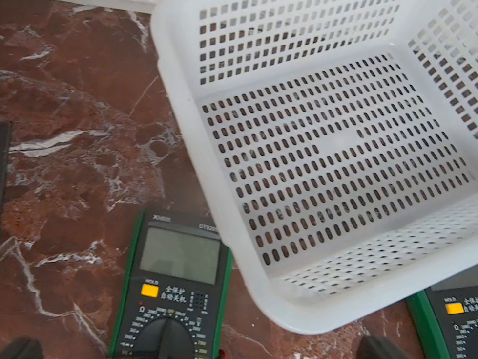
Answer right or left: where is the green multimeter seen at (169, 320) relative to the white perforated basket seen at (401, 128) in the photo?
left
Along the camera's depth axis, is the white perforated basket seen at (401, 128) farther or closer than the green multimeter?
farther
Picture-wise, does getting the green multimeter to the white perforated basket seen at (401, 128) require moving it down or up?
up
